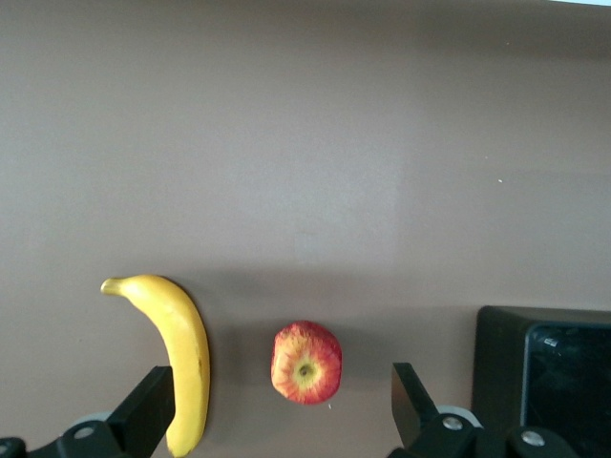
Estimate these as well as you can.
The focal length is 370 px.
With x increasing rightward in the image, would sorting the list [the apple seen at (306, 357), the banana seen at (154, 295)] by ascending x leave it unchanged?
No.
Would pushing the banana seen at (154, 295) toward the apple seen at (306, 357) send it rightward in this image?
Yes.
